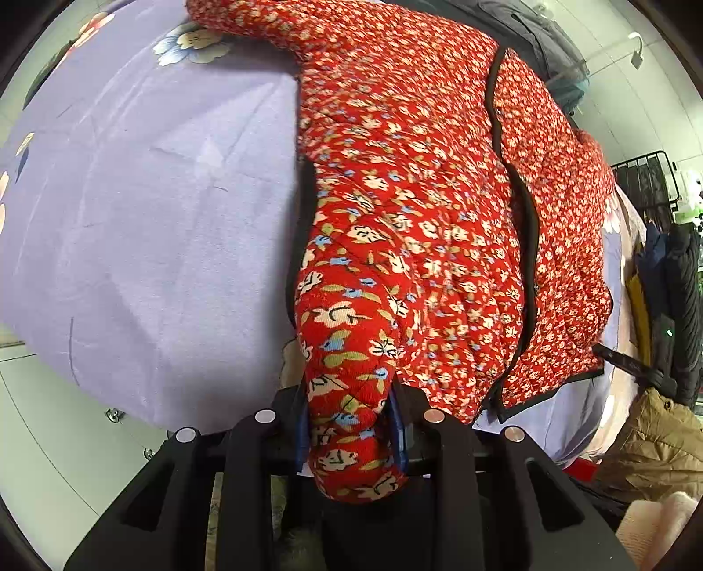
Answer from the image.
Give me the depth of the purple bedsheet at pixel x=145, y=246.
(A) 0.301 metres
(B) 0.180 metres

(B) 0.180 metres

For pixel x=239, y=319 and the red flowery jacket at pixel x=418, y=211, which is farther from the camera?
(A) pixel x=239, y=319
(B) the red flowery jacket at pixel x=418, y=211

(A) pixel x=239, y=319

Is distance camera to pixel x=232, y=249 smaller than 0.33 metres?
(A) No
(B) Yes

(B) Yes

Estimate how far from the lens pixel x=154, y=181 is.
(A) 0.323 metres
(B) 0.182 metres

(B) 0.182 metres

Pixel x=239, y=319 is how far from the red flowery jacket at pixel x=418, y=211?
(A) 0.078 metres
(B) 0.303 metres
(C) 0.598 metres
(D) 0.154 metres

(D) 0.154 metres

Which is closer to the camera if you compare pixel x=376, y=160 and pixel x=282, y=443?
(A) pixel x=376, y=160
(B) pixel x=282, y=443

(B) pixel x=282, y=443

